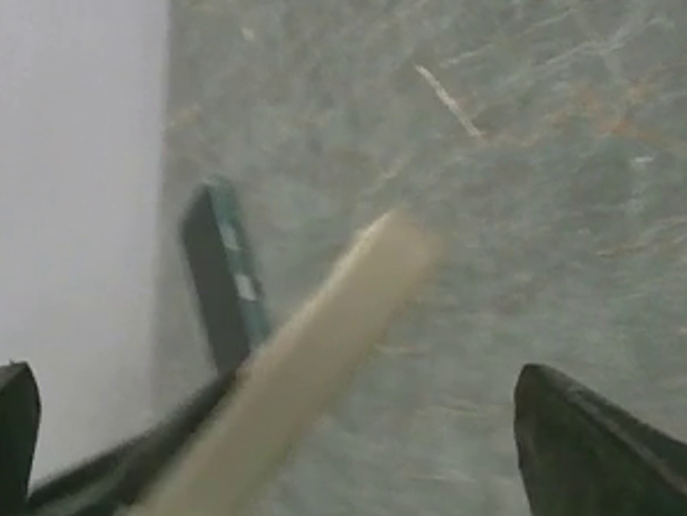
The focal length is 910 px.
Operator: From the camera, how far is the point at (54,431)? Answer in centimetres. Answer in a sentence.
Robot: The camera is separated from the point at (54,431) by 81.5 cm.
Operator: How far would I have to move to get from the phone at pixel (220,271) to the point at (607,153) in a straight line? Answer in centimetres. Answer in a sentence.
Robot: A straight line from the phone at pixel (220,271) to the point at (607,153) would be 33.6 cm long.
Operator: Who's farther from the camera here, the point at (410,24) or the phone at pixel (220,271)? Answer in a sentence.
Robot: Given the point at (410,24) and the phone at pixel (220,271), the farther one from the lens is the phone at pixel (220,271).
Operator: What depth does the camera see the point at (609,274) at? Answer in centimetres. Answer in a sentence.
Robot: The point at (609,274) sits 37.8 cm from the camera.
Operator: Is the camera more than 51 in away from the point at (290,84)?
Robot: no
